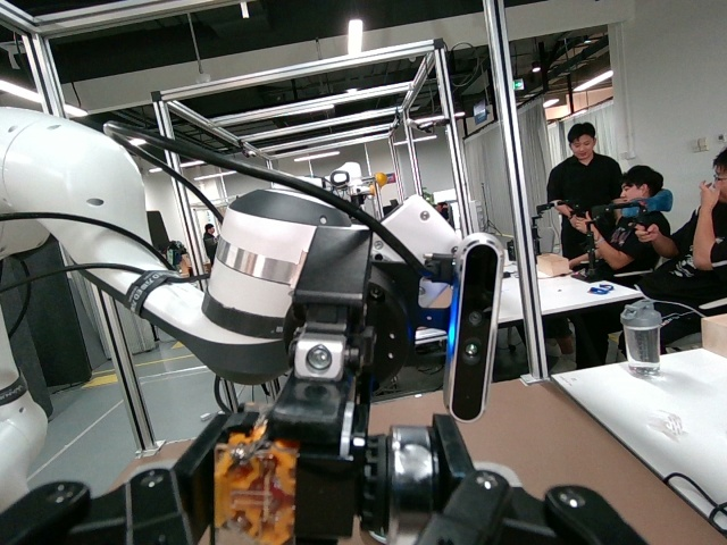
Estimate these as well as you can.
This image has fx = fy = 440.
What depth would a depth sensor at the camera report for the surface at (320,195), in mm? Number only.
202

Which is nearer in depth, the surface at (318,336) or the surface at (626,326)?
surface at (318,336)

the depth at the surface at (489,509), in mm? Number only.
101

How far into the scene is the surface at (685,283), counting from the camera, in mm? Number only.
2208

Compute the depth of the surface at (552,380) in camera coordinates. Report lengths in mm. Number only.
1239

From the camera, how far is the surface at (359,452), in mm? Number only.
121

How much is the distance from the surface at (320,195) to the surface at (318,336), in mm? Number only.
83

Could you tell me how far apart the surface at (626,326) and the surface at (685,283) really are, in mm? Number only.
1378

